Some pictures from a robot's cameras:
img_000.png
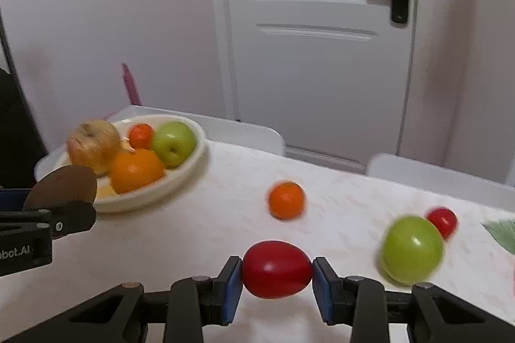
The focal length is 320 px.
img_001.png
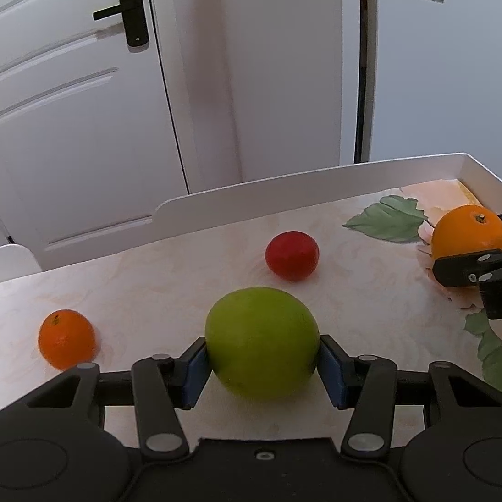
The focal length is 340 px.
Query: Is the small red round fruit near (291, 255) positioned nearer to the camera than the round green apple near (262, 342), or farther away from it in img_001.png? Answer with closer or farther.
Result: Farther
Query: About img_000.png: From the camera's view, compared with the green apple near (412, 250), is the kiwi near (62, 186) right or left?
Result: Left
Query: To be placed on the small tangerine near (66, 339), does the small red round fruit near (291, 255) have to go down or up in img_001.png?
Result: Down
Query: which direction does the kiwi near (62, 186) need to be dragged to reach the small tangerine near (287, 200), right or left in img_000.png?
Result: Right
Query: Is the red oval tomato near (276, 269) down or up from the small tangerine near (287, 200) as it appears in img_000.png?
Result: Down
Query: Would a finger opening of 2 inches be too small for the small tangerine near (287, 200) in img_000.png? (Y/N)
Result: N
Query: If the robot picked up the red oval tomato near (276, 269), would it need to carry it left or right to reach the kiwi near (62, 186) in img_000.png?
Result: Left
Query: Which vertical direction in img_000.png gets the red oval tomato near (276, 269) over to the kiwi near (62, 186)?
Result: Up
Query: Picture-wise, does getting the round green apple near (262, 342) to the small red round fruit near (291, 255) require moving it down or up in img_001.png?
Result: Up
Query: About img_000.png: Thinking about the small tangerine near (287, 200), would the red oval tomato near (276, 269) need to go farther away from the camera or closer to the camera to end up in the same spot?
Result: Farther
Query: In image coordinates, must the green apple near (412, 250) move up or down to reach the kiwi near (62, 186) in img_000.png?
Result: Up
